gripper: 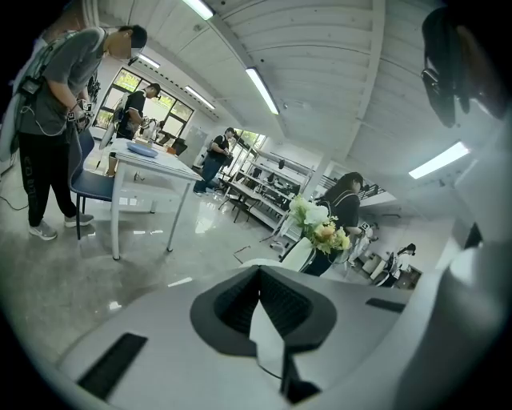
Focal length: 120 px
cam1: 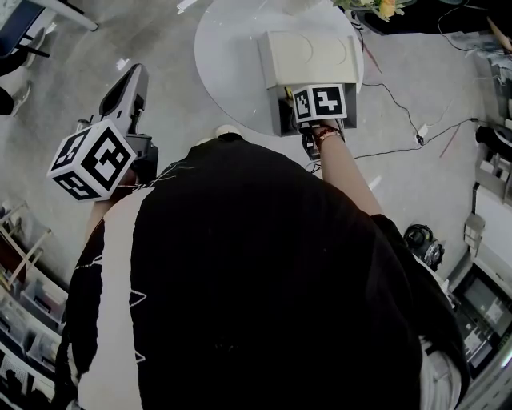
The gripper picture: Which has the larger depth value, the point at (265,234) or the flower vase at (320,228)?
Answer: The point at (265,234).
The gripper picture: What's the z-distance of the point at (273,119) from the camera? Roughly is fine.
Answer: 3.1 m.
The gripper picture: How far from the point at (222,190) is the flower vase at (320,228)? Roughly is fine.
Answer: 4.1 m.
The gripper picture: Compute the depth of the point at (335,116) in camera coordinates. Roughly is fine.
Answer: 1.8 m.
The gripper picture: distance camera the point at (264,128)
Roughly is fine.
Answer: 3.9 m.
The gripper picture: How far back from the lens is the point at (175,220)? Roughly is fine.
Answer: 0.9 m.
